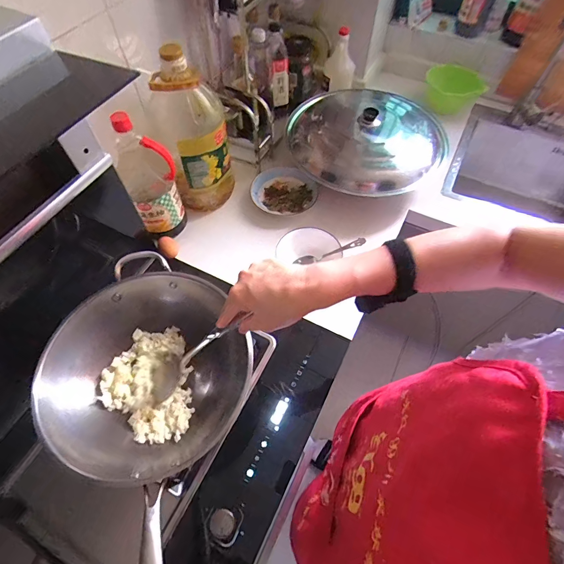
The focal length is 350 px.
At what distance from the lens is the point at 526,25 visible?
0.983 m

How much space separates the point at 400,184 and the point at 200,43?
549 millimetres

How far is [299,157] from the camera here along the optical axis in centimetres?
87.2

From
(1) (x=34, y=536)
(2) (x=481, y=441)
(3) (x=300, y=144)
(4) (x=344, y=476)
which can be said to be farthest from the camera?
(3) (x=300, y=144)

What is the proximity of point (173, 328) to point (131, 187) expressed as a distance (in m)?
0.298

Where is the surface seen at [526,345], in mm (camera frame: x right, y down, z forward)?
(193, 50, 274)

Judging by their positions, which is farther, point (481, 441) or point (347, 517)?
point (347, 517)

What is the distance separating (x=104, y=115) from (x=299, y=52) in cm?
60.0

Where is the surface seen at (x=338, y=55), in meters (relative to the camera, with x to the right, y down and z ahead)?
(0.159, -0.638, 0.967)

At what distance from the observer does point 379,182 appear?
802 mm

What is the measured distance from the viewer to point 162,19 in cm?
71.5

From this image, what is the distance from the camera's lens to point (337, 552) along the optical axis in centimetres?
41.7

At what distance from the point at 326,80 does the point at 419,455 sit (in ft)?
3.415

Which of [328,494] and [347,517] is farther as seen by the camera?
[328,494]

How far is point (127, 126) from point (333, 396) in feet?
3.887

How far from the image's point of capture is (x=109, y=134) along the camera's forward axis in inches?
25.08

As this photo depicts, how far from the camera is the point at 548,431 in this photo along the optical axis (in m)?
0.201

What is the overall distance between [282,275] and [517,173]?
3.561ft

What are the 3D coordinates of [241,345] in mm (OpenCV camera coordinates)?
(-69, 108, 587)

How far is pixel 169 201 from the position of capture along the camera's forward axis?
751 millimetres

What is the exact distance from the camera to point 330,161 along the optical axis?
823 millimetres

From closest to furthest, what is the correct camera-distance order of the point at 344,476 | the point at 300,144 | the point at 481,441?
the point at 481,441, the point at 344,476, the point at 300,144

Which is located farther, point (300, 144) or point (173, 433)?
point (300, 144)
